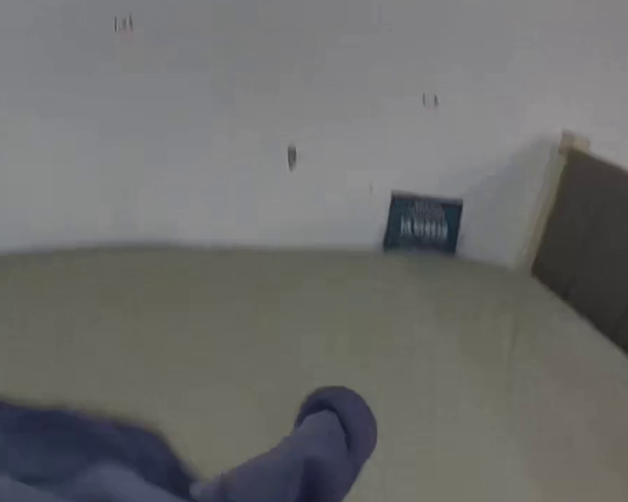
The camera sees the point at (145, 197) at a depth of 0.806 m.
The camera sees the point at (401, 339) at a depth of 0.558 m.
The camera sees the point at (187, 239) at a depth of 0.854 m.
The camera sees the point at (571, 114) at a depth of 0.832 m.
